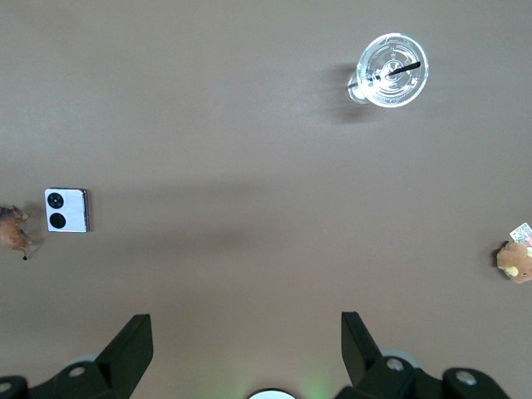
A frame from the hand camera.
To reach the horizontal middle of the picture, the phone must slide right.
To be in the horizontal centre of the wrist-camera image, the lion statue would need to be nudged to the right.
